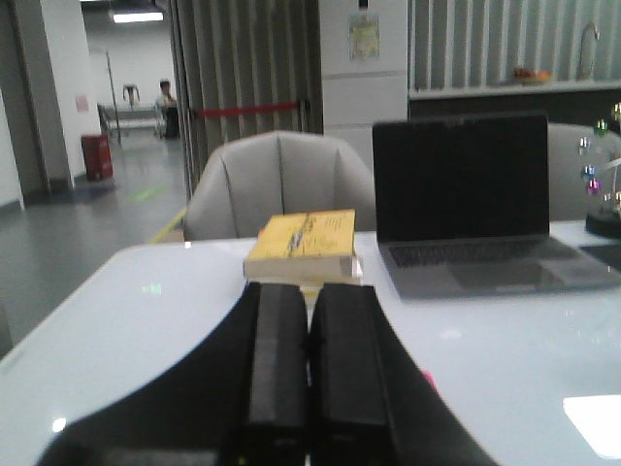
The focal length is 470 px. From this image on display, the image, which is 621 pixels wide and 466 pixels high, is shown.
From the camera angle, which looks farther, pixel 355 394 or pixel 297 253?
pixel 297 253

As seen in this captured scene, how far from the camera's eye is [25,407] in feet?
1.487

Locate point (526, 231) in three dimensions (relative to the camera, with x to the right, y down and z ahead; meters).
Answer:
(0.373, 0.035, 0.831)

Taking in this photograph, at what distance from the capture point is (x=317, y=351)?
0.091m

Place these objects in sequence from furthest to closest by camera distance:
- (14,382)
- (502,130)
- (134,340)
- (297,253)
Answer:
(502,130) > (297,253) > (134,340) > (14,382)

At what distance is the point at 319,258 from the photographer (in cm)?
61.9

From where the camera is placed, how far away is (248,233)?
1.161 metres

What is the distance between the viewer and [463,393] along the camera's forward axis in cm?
43.8

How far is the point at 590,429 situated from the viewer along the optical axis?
38.6 centimetres

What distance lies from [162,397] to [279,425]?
0.059 ft

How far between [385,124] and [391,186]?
10.6 centimetres

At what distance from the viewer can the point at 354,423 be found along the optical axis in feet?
0.232

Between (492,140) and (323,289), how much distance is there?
78.0 centimetres

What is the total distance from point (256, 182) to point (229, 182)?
0.066 meters

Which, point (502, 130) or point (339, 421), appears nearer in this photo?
point (339, 421)

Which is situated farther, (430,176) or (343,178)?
(343,178)

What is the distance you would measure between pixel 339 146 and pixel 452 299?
645mm

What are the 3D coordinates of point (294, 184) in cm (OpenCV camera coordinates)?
(-4.2, -6.6, 118.5)

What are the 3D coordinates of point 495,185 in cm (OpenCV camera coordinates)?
(31.7, -4.4, 82.3)

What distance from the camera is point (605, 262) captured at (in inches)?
28.30

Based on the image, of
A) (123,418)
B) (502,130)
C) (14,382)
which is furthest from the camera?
(502,130)

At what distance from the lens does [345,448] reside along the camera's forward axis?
0.229ft

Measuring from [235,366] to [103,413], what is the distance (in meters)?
0.022
